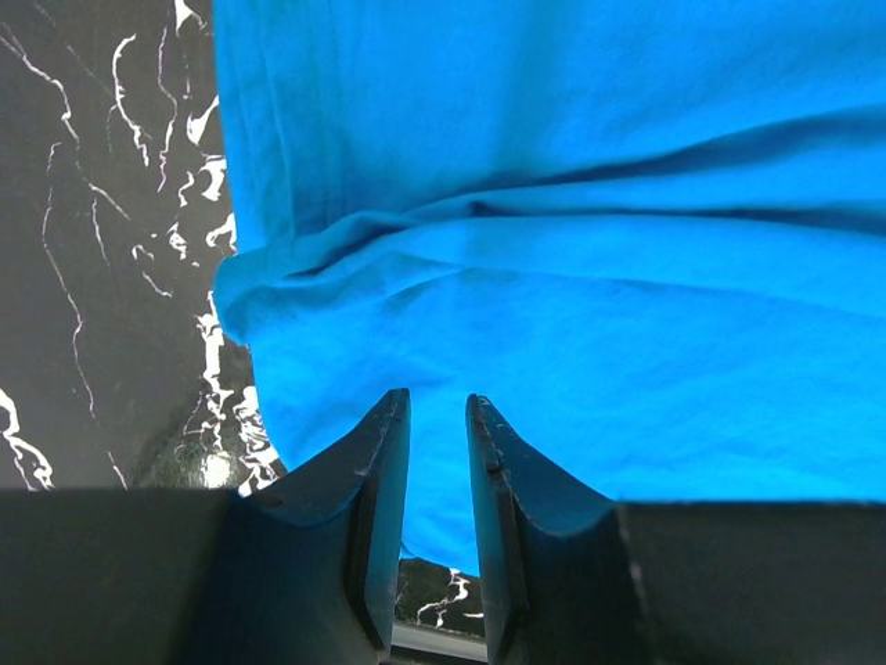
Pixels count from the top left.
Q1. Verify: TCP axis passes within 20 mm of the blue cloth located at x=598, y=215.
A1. no

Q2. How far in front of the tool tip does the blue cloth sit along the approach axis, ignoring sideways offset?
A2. Still 52 mm.

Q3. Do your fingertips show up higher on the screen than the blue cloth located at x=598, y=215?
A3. No.

